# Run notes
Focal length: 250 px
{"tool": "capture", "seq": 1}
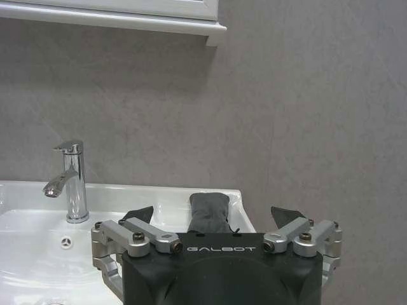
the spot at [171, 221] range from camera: 0.60 metres
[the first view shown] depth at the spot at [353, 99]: 0.64 metres
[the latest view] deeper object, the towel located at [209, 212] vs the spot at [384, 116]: the spot at [384, 116]
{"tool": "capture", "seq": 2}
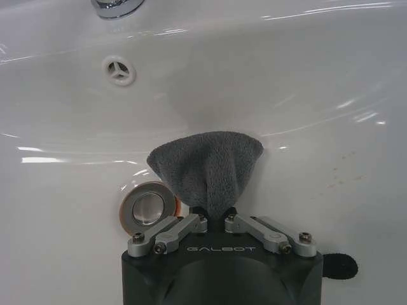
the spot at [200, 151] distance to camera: 0.18 metres
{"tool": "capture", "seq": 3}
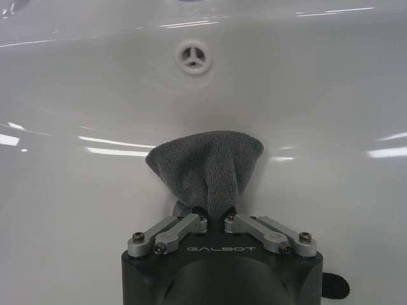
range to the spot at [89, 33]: 0.20 metres
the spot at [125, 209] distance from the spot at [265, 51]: 0.19 metres
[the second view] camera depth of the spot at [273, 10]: 0.18 metres
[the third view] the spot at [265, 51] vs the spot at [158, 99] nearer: the spot at [265, 51]
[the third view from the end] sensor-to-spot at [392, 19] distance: 0.60 metres
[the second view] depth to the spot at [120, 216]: 0.25 metres
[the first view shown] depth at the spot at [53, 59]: 0.57 metres
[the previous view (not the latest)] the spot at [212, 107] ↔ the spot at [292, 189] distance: 0.11 metres
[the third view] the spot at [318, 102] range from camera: 0.20 metres
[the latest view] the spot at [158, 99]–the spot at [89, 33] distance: 0.08 metres
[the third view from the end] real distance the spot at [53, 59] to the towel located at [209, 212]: 0.51 metres
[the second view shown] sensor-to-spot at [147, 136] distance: 0.26 metres
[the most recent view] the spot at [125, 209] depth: 0.24 metres
